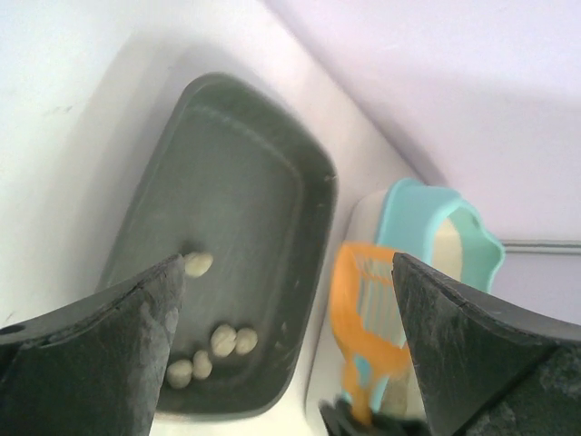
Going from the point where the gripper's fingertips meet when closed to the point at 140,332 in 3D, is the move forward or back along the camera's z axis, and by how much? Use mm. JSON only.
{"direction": "back", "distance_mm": 43}

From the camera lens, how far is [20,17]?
31.3 cm

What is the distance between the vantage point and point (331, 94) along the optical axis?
1.989ft

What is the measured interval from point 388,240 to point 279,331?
209 mm

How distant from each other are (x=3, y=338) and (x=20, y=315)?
0.30m

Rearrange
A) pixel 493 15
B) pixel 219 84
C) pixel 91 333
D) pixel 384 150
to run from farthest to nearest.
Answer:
pixel 384 150
pixel 493 15
pixel 219 84
pixel 91 333

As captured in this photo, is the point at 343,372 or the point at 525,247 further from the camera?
the point at 525,247

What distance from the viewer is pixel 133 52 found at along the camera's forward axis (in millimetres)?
379

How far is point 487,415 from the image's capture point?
0.259 feet

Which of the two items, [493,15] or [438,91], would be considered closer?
[493,15]

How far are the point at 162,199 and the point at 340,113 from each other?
0.36 metres

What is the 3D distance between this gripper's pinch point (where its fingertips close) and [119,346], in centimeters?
7.3

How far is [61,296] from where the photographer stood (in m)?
0.33

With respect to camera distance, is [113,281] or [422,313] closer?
[422,313]

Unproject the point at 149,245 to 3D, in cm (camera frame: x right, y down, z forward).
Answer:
(-15.5, 2.9, 38.0)

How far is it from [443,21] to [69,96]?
45.4 cm

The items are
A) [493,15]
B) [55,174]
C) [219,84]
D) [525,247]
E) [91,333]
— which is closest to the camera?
[91,333]

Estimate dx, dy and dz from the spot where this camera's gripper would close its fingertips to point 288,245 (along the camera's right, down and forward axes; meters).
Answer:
(-0.005, 0.020, 0.356)

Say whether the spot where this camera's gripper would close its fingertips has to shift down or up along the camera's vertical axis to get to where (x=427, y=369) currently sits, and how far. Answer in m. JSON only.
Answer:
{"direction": "down", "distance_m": 0.030}

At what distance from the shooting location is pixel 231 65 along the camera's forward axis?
467mm

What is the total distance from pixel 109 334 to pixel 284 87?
498mm

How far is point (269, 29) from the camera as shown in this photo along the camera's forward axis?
0.52m

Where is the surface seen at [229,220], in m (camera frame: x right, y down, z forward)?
(-0.082, 0.002, 0.452)

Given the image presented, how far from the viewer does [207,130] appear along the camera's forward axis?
43.5 cm

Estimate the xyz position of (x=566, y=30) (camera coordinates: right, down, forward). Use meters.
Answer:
(0.331, -0.227, 0.424)

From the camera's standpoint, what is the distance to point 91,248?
343 millimetres

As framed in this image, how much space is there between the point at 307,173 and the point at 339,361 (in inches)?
10.70
